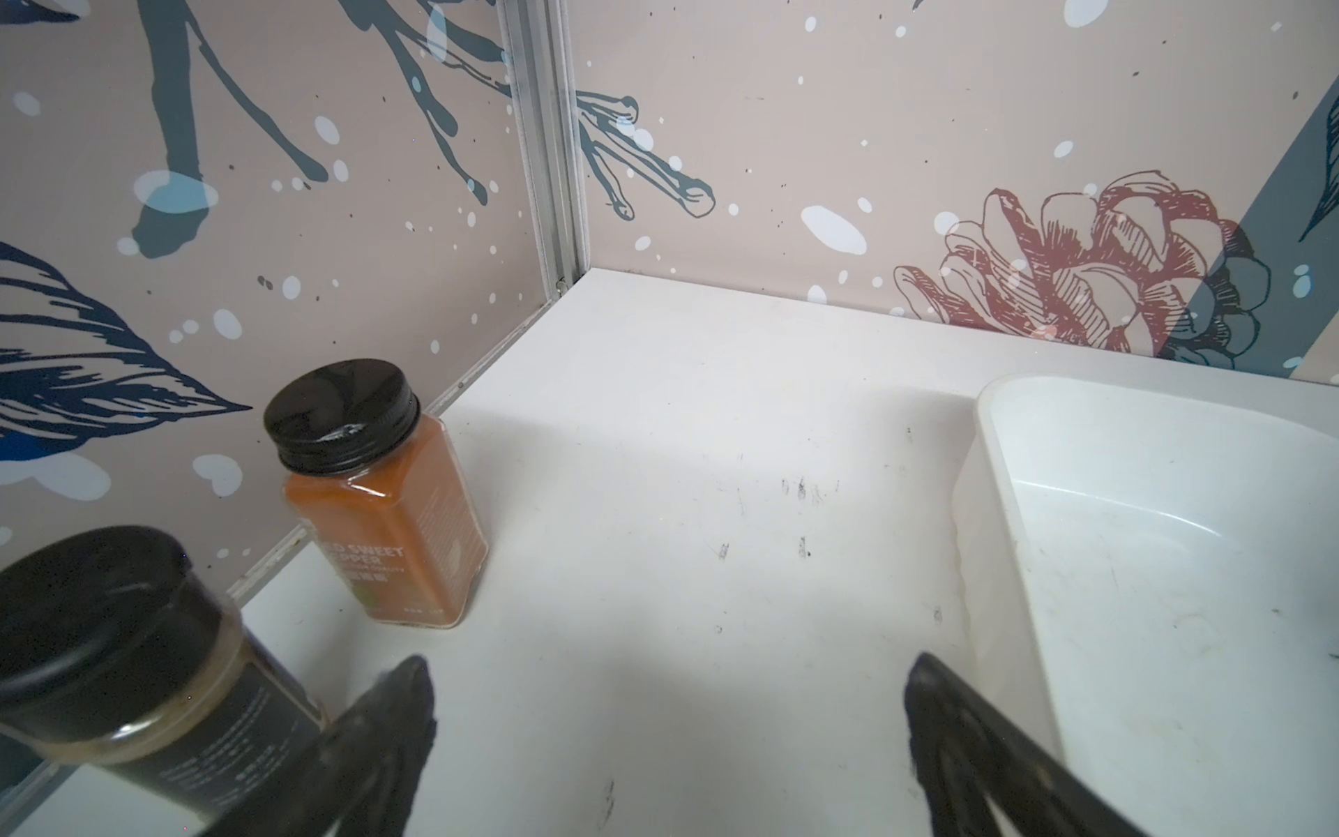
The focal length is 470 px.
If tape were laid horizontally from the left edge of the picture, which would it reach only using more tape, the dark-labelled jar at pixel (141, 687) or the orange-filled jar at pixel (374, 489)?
the orange-filled jar

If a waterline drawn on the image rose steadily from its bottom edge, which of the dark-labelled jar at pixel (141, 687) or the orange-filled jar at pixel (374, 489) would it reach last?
the orange-filled jar

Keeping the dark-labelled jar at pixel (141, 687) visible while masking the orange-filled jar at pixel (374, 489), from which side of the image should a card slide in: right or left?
right

